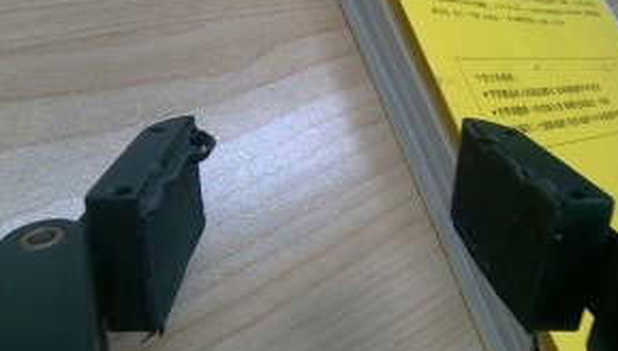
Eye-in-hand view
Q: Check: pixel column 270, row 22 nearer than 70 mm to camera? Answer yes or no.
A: No
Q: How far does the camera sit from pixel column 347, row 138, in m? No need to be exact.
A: 0.15 m or so.
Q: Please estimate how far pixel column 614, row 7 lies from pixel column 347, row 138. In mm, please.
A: Roughly 211 mm.
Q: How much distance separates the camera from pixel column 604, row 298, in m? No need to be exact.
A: Looks like 0.07 m.
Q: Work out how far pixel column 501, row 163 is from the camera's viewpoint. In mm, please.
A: Maybe 84 mm.
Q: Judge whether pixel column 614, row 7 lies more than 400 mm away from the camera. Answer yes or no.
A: No
